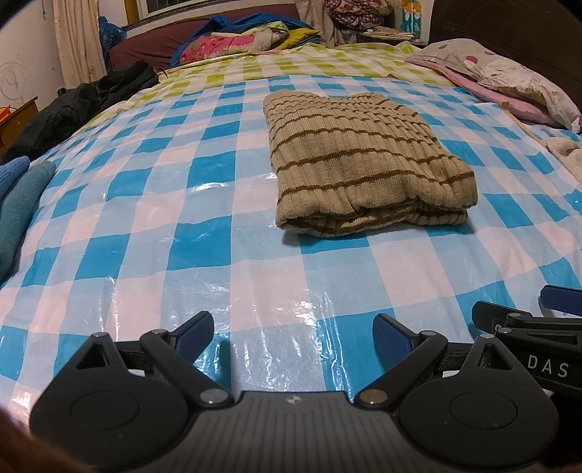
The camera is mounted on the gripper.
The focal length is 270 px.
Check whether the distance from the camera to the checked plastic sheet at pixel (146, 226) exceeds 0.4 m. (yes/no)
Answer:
no
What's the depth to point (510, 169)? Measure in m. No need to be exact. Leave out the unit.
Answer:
0.30
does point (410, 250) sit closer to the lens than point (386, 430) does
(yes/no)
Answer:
no
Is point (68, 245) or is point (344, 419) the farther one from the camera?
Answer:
point (68, 245)
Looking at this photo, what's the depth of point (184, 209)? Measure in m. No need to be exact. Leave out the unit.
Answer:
0.25
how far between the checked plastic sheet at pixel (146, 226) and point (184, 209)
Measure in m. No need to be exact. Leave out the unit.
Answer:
0.04
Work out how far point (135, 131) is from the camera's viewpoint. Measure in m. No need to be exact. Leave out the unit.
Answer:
0.42
